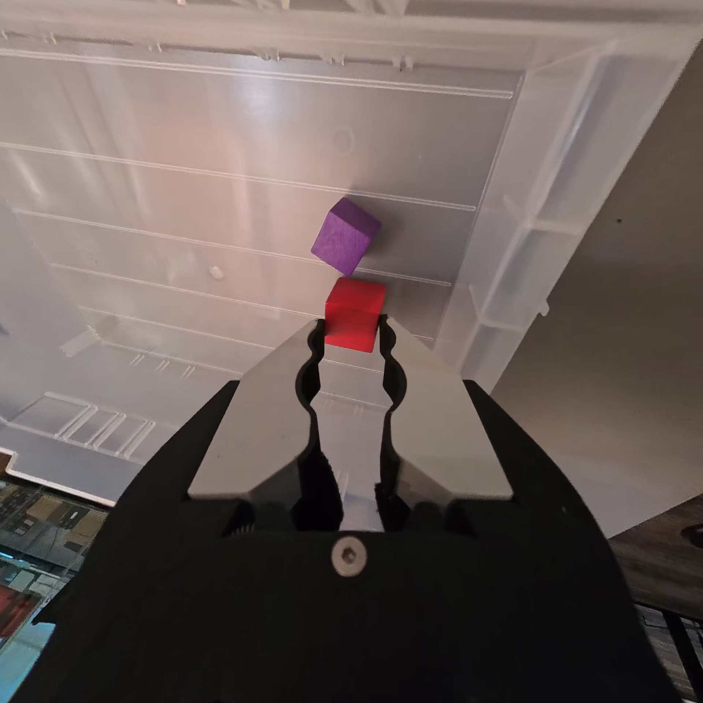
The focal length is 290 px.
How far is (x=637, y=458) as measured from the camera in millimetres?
189

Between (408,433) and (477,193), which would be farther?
(477,193)

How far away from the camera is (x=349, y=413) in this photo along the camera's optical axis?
224mm

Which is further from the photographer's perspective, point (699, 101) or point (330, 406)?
point (330, 406)

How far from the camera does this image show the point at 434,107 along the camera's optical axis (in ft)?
0.340

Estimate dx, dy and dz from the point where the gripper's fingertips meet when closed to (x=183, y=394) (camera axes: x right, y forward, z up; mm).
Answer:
(-127, 72, -48)

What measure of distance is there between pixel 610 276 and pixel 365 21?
13.1cm

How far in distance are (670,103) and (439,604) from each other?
149 millimetres

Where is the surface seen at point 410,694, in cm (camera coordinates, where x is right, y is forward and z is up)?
(0.7, 3.7, -4.3)

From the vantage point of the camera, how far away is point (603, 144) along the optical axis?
6.5 cm

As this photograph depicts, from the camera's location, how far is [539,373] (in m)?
0.165

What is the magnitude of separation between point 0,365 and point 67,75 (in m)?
0.359

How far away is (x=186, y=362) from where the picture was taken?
23.9 centimetres

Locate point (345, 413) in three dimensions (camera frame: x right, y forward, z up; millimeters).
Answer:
(-5, 224, -47)

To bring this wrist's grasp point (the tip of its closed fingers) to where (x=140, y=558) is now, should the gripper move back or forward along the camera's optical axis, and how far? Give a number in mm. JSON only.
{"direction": "back", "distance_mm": 99}

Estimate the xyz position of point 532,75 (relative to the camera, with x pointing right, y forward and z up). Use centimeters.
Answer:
(5.4, 8.9, 8.3)

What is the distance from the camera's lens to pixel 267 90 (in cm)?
11.2

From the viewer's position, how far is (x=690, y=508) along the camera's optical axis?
137.1 cm

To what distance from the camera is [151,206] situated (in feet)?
0.510

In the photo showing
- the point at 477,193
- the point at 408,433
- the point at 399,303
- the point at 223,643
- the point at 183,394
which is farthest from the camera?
the point at 183,394

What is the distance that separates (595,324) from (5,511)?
617.3 centimetres

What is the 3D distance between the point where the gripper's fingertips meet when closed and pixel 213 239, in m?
0.087

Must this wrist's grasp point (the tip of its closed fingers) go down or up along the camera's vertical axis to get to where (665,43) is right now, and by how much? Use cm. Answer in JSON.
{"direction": "up", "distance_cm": 4.0}

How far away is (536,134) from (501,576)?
103mm

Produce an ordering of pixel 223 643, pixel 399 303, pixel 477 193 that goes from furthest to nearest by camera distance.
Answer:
pixel 399 303, pixel 477 193, pixel 223 643

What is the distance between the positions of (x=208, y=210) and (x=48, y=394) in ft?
0.643

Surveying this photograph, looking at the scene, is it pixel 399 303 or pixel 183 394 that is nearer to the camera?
pixel 399 303
